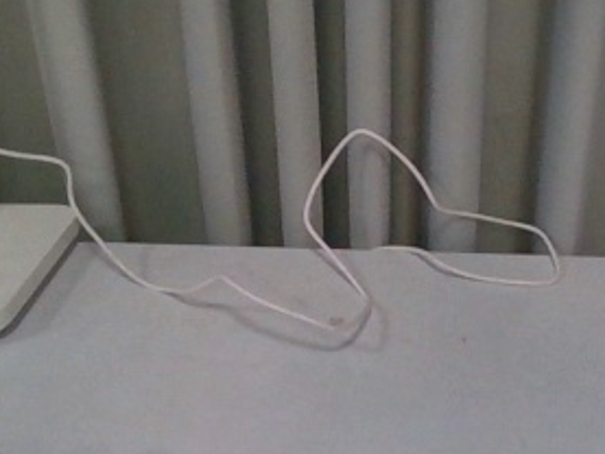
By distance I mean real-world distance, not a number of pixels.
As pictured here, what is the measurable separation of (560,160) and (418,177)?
0.094 m

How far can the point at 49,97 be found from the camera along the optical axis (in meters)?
0.621

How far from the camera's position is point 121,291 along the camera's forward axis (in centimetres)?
55.5

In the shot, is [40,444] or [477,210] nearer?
[40,444]

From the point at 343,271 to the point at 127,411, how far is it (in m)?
0.179

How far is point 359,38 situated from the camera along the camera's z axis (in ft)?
1.808

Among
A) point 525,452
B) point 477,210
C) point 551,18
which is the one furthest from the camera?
point 477,210

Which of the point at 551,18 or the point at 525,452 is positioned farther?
the point at 551,18

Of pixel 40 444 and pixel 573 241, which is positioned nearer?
pixel 40 444

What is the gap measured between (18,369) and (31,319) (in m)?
0.053

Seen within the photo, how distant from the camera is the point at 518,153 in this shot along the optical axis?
60.5cm

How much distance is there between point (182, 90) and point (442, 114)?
0.188 meters

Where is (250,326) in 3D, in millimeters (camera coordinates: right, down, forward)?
(-30, 59, 513)

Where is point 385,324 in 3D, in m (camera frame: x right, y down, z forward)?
(0.049, 0.057, 0.506)

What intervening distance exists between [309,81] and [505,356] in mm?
221

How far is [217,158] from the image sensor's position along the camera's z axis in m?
0.620

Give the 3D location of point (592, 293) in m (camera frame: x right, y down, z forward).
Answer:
(0.181, 0.041, 0.531)

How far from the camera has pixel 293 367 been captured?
471mm

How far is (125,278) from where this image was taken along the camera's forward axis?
1.878 feet

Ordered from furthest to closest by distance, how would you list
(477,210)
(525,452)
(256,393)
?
(477,210) → (256,393) → (525,452)

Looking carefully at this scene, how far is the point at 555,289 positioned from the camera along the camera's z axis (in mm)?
536

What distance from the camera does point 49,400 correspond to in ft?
1.494

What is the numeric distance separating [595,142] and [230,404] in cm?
30.3
